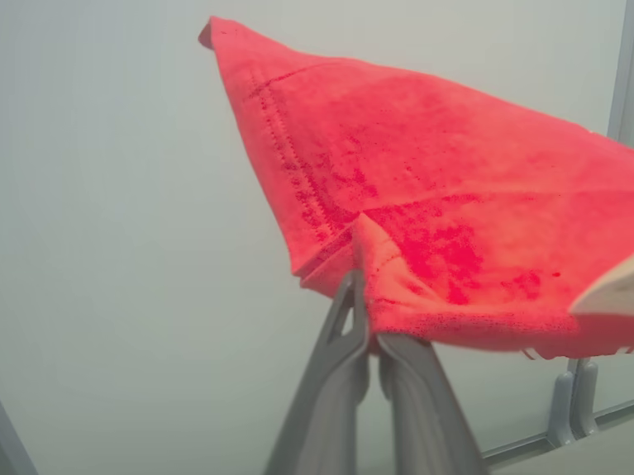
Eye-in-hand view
From the lens, the spot at <551, 63> is about 47.3 cm away.
The direct distance between the spot at <20, 214> and the spot at <562, 58> works out to 63.0 cm.
The spot at <83, 371> has a depth from the camera of 49.2 cm.
The image puts the spot at <249, 233> at a depth of 49.2 cm.
From where the picture was taken, the spot at <135, 325> is about 48.5 cm away.
Along the camera's viewing axis, the spot at <453, 4> is 43.7 cm out.
Along the camera's viewing axis, the spot at <20, 214> is 43.2 cm out.
